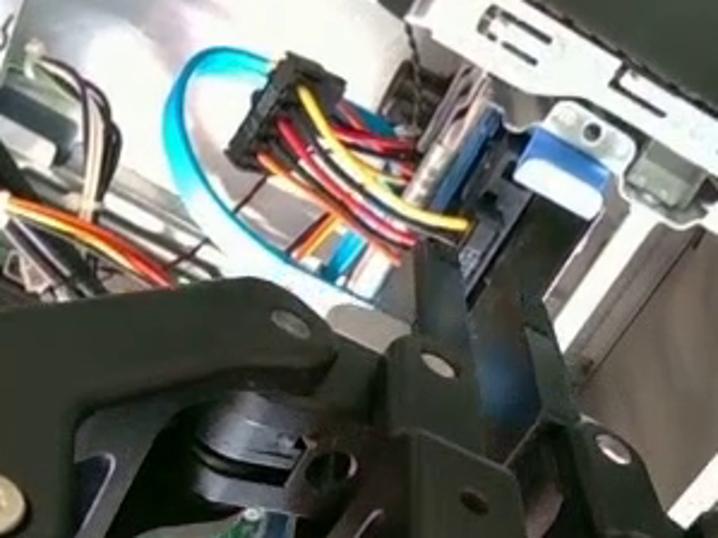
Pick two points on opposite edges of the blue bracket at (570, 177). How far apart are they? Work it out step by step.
Actual size: about 1.8 cm
Edges: (521, 152), (606, 197)
Apparent size = sqrt((606 - 521)^2 + (197 - 152)^2) = 96 px
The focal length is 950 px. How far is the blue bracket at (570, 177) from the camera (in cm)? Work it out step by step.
Distance from the camera = focal length * actual size / apparent size = 950 * 1.8 / 96 = 17.8 cm
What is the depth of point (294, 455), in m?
0.110
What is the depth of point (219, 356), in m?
0.099
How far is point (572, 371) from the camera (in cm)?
36.2
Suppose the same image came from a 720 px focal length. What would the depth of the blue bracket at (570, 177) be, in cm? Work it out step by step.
Distance from the camera = focal length * actual size / apparent size = 720 * 1.8 / 96 = 13.5 cm
